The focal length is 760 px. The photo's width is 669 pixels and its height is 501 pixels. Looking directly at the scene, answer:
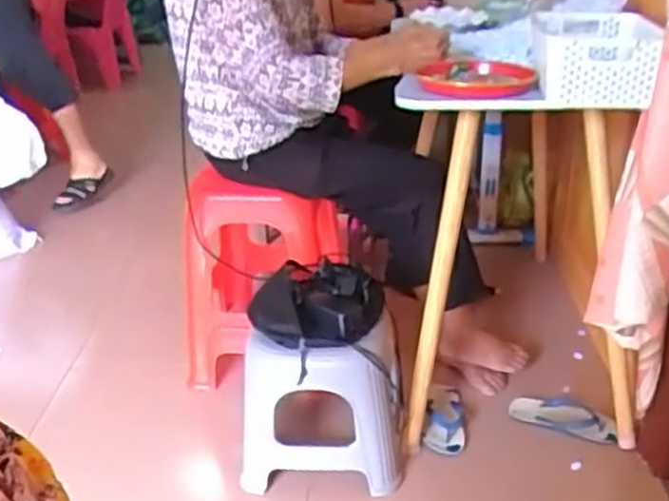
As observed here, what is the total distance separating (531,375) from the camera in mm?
1837

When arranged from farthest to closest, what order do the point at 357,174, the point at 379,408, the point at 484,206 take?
the point at 484,206 → the point at 357,174 → the point at 379,408

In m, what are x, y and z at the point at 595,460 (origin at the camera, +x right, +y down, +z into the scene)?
(0.546, 0.440, 1.513)

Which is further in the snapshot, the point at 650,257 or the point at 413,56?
the point at 413,56

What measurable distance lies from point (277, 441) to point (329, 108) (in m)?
0.64

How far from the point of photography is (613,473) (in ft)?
4.87

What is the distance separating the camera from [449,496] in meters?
1.53

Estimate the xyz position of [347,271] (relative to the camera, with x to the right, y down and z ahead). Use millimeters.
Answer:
(26, 41, 1471)

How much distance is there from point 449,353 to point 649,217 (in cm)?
69.0

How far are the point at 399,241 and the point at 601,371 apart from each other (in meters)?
0.60

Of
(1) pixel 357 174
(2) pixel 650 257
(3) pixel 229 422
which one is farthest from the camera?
(3) pixel 229 422

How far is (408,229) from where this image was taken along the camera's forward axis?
1.68 meters

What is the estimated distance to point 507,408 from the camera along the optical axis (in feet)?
5.48

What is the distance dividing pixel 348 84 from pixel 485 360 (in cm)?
70.6

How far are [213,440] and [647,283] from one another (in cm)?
121.4

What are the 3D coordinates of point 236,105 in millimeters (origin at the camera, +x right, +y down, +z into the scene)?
(-192, -284, 1567)

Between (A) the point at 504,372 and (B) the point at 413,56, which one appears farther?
(A) the point at 504,372

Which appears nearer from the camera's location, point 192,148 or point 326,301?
point 326,301

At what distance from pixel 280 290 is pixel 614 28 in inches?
31.11

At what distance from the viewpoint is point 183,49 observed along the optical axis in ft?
5.12

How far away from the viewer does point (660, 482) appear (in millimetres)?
1445

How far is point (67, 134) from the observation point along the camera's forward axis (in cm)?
273.2

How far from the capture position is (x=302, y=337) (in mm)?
1351
